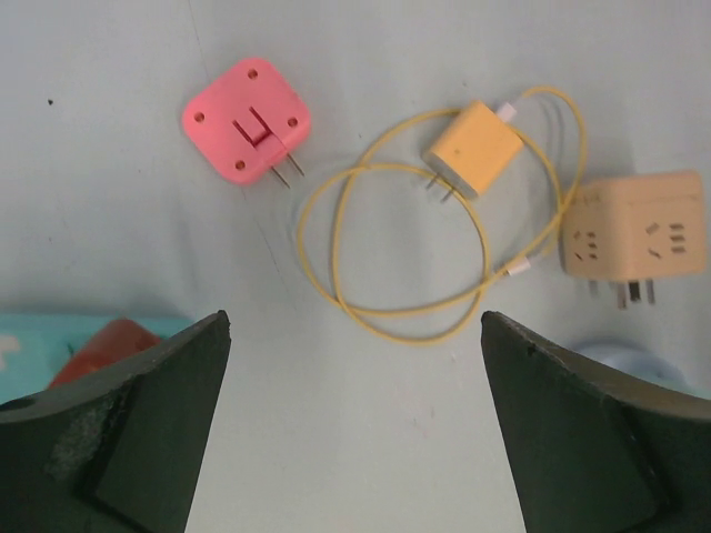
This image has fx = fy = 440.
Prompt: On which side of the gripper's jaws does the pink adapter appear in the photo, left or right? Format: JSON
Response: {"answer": "left"}

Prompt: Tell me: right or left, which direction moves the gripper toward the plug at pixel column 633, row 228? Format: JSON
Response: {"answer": "right"}

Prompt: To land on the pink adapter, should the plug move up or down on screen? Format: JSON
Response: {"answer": "up"}

